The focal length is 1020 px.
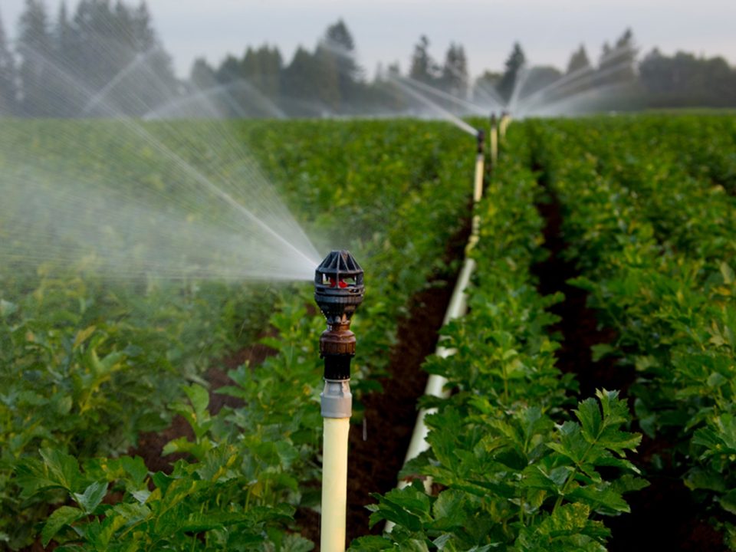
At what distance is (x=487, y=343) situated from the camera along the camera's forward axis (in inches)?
157

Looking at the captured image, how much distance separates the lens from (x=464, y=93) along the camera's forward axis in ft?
147

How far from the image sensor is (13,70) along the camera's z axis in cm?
722

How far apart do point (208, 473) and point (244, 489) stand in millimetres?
369

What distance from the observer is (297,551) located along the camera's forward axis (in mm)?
2801

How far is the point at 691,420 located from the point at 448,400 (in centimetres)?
94

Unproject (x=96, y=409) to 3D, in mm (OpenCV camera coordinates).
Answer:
(-1041, 511, 3924)

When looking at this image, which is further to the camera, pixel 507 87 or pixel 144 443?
pixel 507 87

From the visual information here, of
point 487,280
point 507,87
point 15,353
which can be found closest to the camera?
point 15,353

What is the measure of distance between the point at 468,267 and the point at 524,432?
20.2 feet

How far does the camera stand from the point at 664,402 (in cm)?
405

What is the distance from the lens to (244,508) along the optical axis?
2.81 metres

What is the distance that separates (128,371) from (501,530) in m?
1.98

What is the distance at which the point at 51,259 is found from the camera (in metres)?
6.91

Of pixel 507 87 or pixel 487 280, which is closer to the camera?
pixel 487 280

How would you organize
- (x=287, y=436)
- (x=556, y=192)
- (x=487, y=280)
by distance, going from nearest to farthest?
(x=287, y=436), (x=487, y=280), (x=556, y=192)

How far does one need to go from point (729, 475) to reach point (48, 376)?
2429 millimetres

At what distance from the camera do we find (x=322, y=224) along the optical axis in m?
7.23

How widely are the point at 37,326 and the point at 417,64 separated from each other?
48400 mm

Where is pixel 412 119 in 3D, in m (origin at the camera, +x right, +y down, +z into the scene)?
(1.46, -5.18, 33.75)

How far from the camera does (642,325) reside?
15.6ft

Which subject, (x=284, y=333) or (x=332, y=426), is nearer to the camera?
(x=332, y=426)

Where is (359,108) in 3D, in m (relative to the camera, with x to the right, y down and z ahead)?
(-0.27, -5.71, 34.81)
